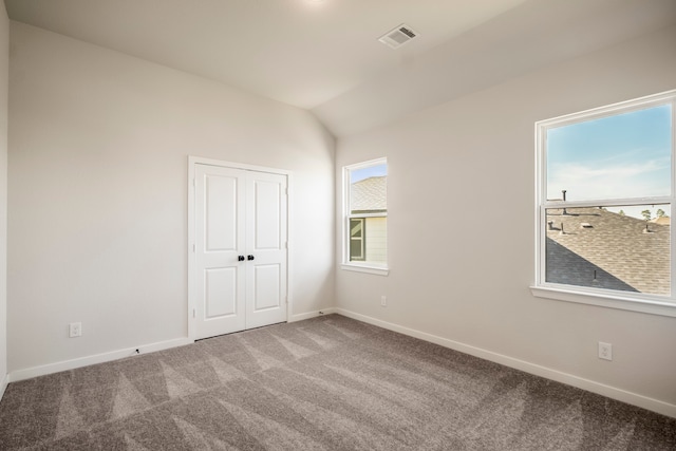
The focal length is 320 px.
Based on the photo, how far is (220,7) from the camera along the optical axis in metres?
2.55

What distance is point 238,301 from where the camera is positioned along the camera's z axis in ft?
13.3

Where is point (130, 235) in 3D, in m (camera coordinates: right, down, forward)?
(-2.09, 0.10, 3.27)

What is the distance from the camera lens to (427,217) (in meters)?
3.78

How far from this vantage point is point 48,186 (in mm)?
2867

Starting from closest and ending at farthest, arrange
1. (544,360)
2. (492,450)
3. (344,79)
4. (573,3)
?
(492,450), (573,3), (544,360), (344,79)

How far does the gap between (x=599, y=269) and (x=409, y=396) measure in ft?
6.11

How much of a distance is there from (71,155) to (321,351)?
120 inches

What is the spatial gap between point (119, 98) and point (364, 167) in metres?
3.01

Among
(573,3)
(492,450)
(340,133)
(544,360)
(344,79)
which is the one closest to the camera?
(492,450)

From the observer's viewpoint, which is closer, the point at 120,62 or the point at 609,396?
the point at 609,396

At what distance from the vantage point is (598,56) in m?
2.56

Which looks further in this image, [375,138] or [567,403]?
[375,138]

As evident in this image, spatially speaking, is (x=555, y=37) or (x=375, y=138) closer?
(x=555, y=37)

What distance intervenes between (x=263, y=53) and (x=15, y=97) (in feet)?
7.01

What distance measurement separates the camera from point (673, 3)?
214cm

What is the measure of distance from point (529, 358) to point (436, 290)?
1.07 meters

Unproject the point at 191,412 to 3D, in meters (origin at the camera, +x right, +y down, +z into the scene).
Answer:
(-1.03, 1.31, 2.27)

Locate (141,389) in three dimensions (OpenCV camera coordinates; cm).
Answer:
(-158, 131, 259)

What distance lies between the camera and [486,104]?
324 cm

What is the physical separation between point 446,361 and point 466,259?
1.04 meters

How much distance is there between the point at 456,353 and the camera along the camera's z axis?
337cm

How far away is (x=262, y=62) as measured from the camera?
3398 millimetres
